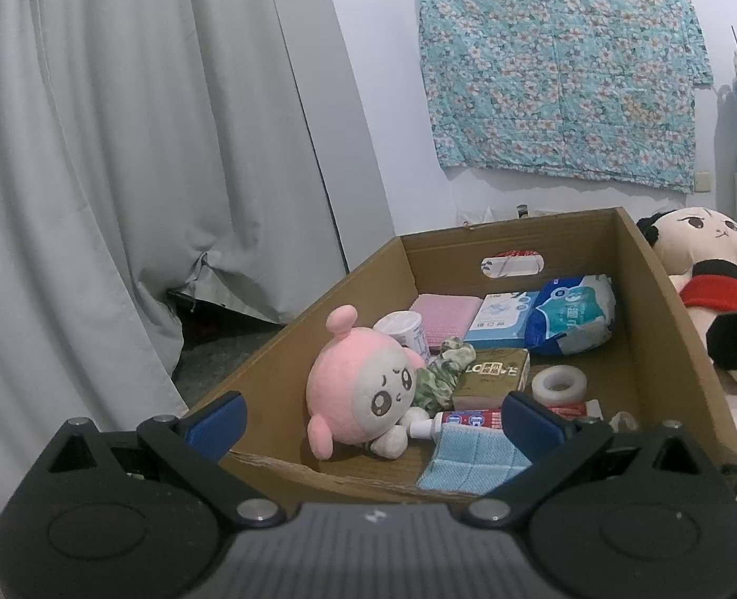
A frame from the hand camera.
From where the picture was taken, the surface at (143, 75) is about 97 cm away.
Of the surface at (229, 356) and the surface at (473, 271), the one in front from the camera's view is the surface at (473, 271).
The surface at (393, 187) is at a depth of 142 cm.
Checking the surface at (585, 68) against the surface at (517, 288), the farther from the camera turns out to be the surface at (585, 68).
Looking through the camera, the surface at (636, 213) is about 135 cm away.
